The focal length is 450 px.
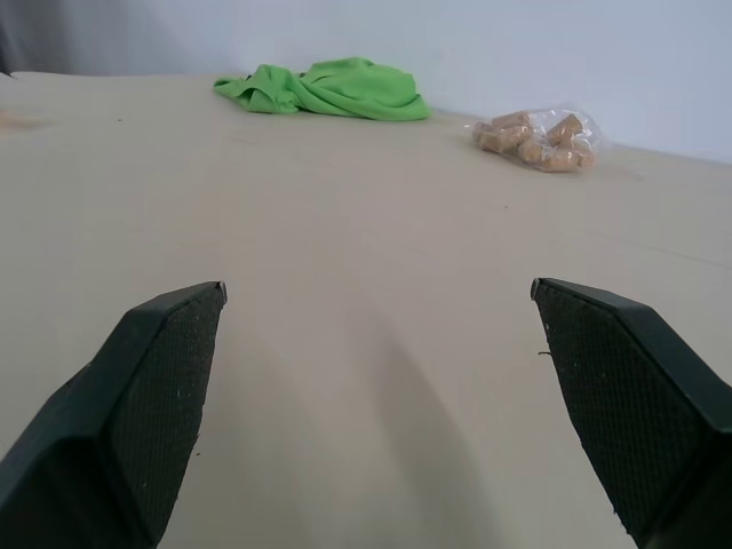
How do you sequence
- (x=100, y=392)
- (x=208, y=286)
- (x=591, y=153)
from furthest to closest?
1. (x=591, y=153)
2. (x=208, y=286)
3. (x=100, y=392)

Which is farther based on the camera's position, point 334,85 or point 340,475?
point 334,85

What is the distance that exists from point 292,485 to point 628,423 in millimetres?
84

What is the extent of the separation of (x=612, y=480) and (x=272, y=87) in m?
0.59

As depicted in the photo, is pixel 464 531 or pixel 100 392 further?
pixel 464 531

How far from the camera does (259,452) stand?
0.13m

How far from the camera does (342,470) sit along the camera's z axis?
0.12 meters

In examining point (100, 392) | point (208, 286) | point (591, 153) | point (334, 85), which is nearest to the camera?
point (100, 392)

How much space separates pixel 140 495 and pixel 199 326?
0.03 metres

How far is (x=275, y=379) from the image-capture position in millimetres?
154

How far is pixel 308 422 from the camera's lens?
0.14 m

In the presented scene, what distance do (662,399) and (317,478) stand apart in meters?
0.09

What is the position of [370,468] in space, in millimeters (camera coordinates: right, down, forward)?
(3, 55, 127)

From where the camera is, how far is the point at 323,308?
0.20 meters

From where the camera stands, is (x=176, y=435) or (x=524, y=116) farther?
(x=524, y=116)

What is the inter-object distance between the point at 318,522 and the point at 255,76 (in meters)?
0.59

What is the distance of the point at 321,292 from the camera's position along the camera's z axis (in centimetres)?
21.0

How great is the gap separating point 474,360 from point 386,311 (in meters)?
0.05

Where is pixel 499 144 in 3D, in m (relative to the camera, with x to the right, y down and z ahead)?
(0.151, -0.139, 0.485)

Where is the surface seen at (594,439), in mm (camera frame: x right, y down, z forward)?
(41, 29, 78)

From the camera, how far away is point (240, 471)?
11.8 cm

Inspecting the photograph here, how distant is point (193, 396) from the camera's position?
0.08m

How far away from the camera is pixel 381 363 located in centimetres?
16.8
